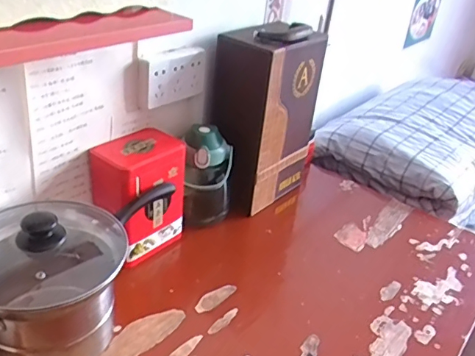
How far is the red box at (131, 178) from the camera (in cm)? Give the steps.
Edge pixels: (135, 131), (134, 265)
Actual span ~ 23.3 cm
Apparent span = sqrt((135 - 134)**2 + (265 - 131)**2) = 134 px
Focal length ~ 500 px
Depth = focal length * actual span / apparent span = 500 * 23.3 / 134 = 86.9 cm
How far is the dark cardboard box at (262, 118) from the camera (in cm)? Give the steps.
Edge pixels: (274, 21), (256, 213)
Actual span ~ 39.5 cm
Apparent span = sqrt((274 - 256)**2 + (213 - 21)**2) = 193 px
Depth = focal length * actual span / apparent span = 500 * 39.5 / 193 = 102.3 cm
